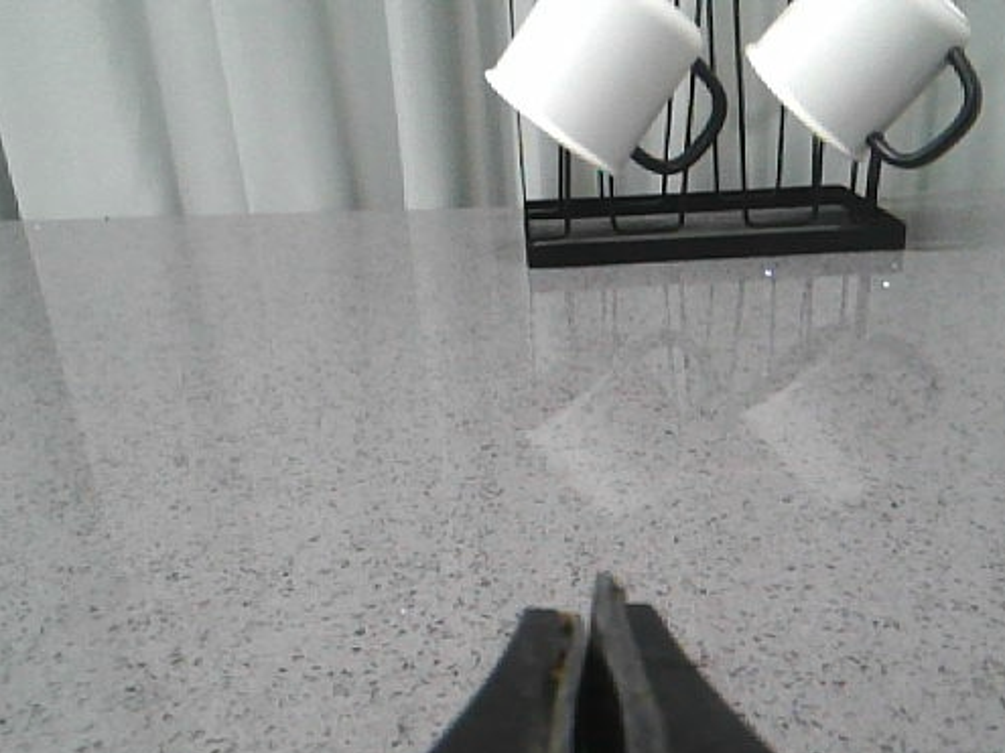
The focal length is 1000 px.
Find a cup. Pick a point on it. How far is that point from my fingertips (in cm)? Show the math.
Where the fingertips would meet: pixel (578, 731), depth ≈ 11.6 cm
Cup: pixel (845, 61), depth ≈ 51.7 cm
Forward = object depth − fingertip depth = 51.7 − 11.6 = 40.1 cm
Right of the fingertips ≈ 13.6 cm
Down from the fingertips ≈ -23.0 cm
Distance = √(forward² + right² + down²) = √(40.1² + 13.6² + (-23.0)²) = 48.2 cm
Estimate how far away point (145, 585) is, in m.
0.287
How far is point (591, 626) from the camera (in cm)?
10.8
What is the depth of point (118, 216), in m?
0.754
